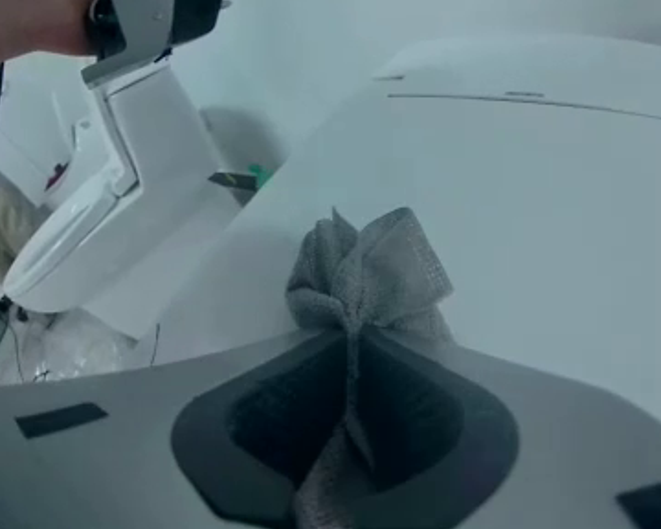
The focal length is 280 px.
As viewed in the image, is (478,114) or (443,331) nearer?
(443,331)

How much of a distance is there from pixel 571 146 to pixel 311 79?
0.619 metres

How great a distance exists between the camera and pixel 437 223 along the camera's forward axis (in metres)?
0.154

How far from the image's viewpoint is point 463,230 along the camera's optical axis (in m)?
0.145

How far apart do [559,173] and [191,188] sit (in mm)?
792

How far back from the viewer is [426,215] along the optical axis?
0.160m

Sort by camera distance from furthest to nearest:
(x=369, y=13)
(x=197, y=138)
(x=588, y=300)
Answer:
(x=197, y=138) > (x=369, y=13) > (x=588, y=300)

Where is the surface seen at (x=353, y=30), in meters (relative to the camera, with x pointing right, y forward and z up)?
(0.039, 0.419, 0.454)

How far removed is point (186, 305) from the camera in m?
0.193

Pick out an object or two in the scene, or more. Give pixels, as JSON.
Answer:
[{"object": "cloth", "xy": [364, 280]}]

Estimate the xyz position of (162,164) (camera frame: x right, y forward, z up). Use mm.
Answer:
(-430, 618, 229)

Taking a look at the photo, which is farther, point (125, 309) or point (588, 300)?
point (125, 309)

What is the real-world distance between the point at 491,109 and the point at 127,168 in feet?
2.500

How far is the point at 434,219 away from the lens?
15.7cm

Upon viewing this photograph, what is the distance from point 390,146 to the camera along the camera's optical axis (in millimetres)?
205

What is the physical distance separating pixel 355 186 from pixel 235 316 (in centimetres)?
11.9

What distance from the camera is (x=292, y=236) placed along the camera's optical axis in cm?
19.2

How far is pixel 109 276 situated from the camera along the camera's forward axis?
694 mm
